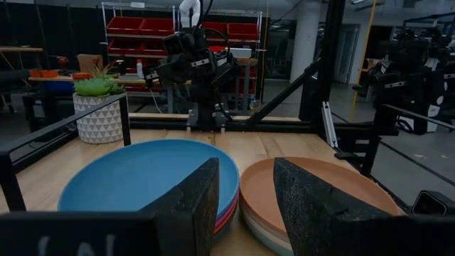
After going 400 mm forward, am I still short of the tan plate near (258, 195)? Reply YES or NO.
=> NO.
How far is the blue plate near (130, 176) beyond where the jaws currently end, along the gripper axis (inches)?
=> 7.4
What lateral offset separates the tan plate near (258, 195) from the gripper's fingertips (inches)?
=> 1.3 right
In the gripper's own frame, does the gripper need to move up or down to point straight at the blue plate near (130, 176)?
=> down
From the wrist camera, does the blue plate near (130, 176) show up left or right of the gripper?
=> left
